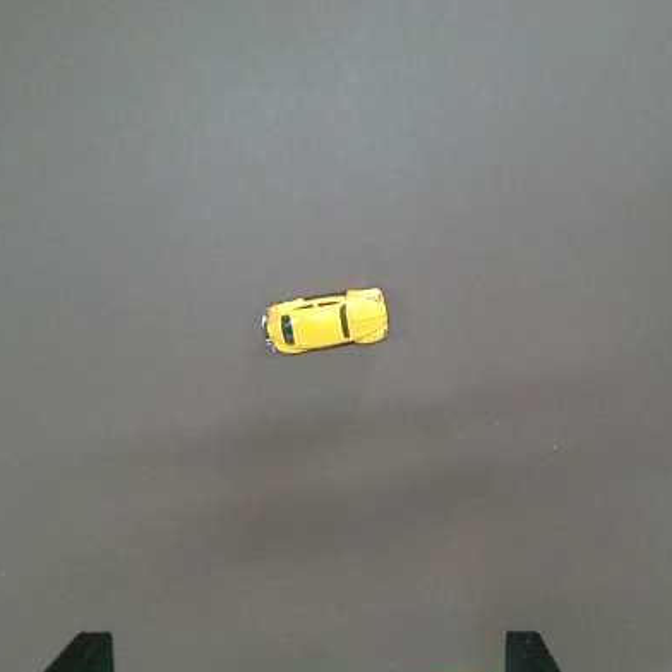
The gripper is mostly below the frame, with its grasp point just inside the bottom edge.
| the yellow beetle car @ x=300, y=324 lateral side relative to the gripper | left |
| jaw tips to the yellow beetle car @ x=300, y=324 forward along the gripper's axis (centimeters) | 41.4 |
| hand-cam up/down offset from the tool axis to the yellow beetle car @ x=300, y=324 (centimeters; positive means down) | -8.3 |
